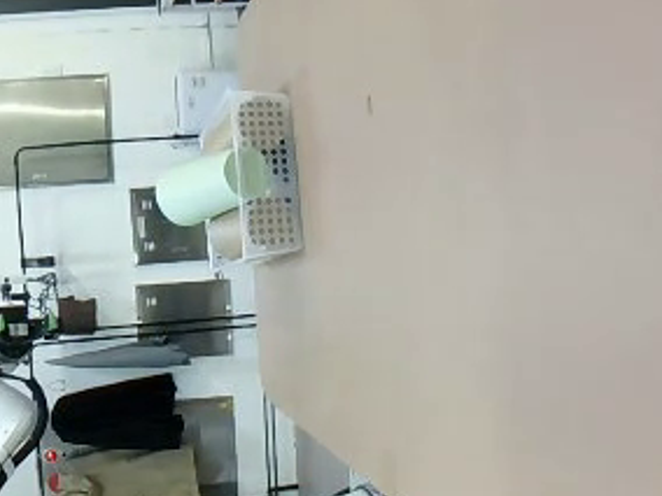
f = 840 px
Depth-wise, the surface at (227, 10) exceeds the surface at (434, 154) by twelve feet.
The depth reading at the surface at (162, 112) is fourteen feet.
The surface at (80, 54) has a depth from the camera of fourteen feet.
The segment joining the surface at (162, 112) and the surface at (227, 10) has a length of two feet.
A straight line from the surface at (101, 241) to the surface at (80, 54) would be three feet long.
